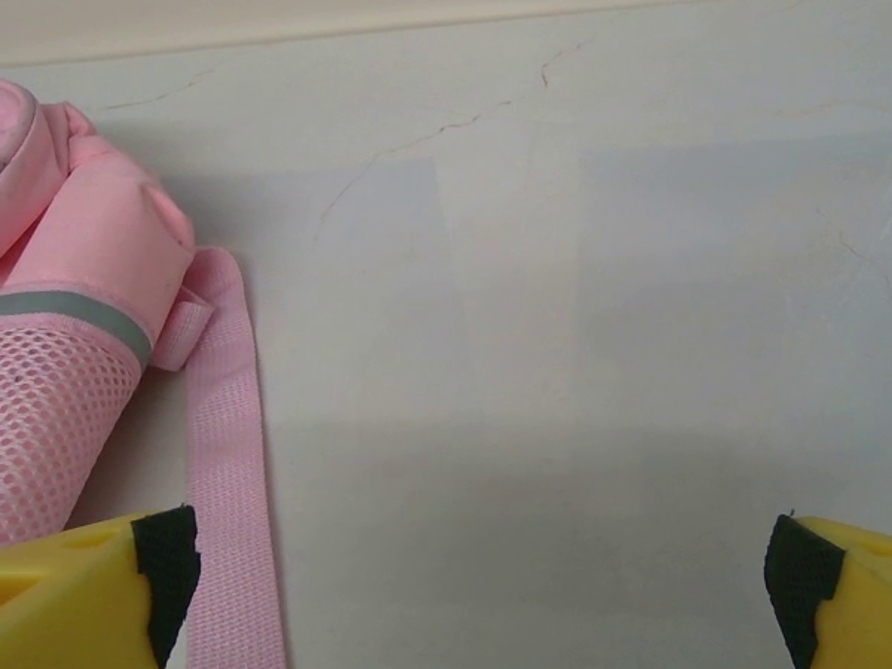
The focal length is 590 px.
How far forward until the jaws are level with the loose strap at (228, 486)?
0.071 metres
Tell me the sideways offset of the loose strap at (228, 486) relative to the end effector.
Left 0.078 metres
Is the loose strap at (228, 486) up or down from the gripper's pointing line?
Down
